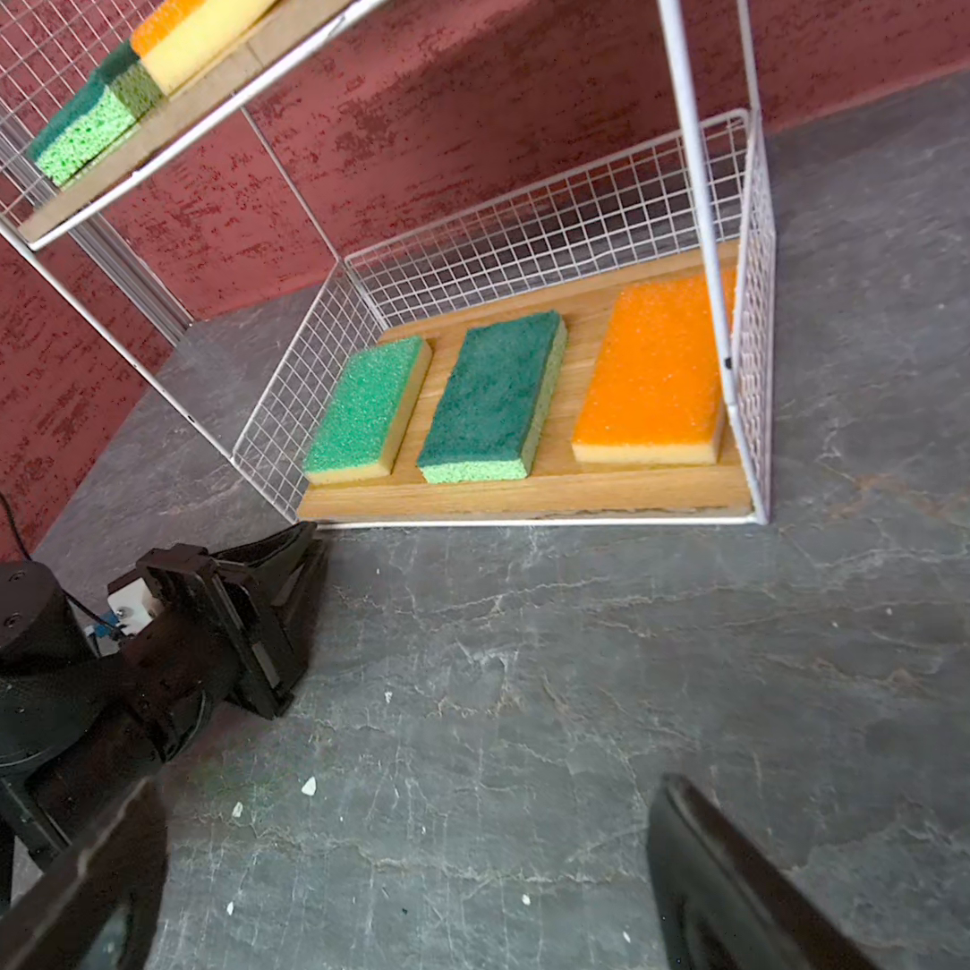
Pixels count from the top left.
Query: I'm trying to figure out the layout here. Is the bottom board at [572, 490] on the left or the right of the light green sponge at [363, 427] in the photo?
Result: right
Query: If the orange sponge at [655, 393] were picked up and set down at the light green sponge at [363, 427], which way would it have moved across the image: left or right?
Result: left
